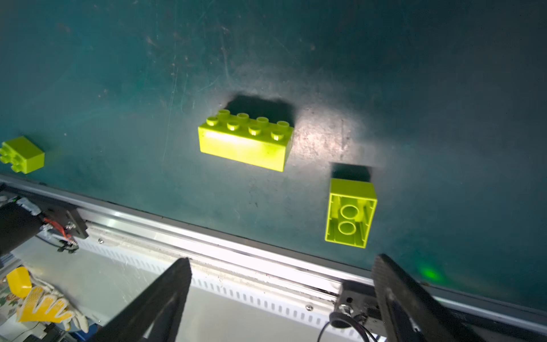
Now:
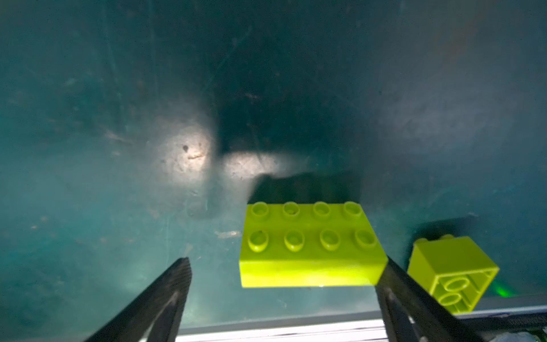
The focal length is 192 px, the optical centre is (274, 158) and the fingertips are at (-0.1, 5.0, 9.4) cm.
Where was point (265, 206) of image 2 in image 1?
[228, 111]
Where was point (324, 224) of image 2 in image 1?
[258, 125]
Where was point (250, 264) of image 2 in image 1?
[204, 130]
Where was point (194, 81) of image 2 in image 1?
[194, 13]
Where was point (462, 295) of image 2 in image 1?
[357, 227]
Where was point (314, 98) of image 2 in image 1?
[260, 36]
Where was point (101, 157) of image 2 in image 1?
[141, 54]
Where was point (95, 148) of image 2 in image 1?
[139, 47]
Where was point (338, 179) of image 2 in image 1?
[277, 104]
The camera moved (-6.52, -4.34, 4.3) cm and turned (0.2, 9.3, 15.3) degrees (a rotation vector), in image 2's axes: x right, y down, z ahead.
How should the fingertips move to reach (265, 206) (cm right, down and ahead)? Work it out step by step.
Match in image 1: (228, 111)
Lens distortion: small
Without the rotation = (228, 111) rotated by (-0.2, -9.3, -15.3) degrees = (182, 128)
Parallax in x = 182 - 265 = -83 px
Pixels from centre = 182 - 274 = -92 px
Depth = (focal length × move right - pixels from centre × move ahead) / parallax = (192 × (-6.52) - (-92) × 4.3) / (-83) = (-1251.84 - (-395.6)) / (-83) = -856.24 / (-83) = 10.3 cm
Right of the camera ≈ -0.5 cm
Down from the camera ≈ 2.4 cm
From the fingertips = (right, down, depth) - fingertips = (-0.5, 2.4, 10.3) - (-0.1, 5.0, 9.4) = (-0.4, -2.6, 0.9) cm
Between the fingers? no
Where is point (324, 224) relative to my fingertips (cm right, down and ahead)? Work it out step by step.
Match in image 1: (258, 125)
Lens distortion: small
Without the rotation = (258, 125) rotated by (-0.2, -9.3, -15.3) degrees = (218, 134)
Parallax in x = 218 - 324 = -106 px
Pixels from centre = 218 - 274 = -56 px
Depth = (focal length × move right - pixels from centre × move ahead) / parallax = (192 × (-6.52) - (-56) × 4.3) / (-106) = (-1251.84 - (-240.8)) / (-106) = -1011.04 / (-106) = 9.5 cm
Right of the camera ≈ 2.5 cm
Down from the camera ≈ 3.1 cm
From the fingertips = (right, down, depth) - fingertips = (2.5, 3.1, 9.5) - (-0.1, 5.0, 9.4) = (2.6, -1.9, 0.1) cm
Between the fingers? maybe
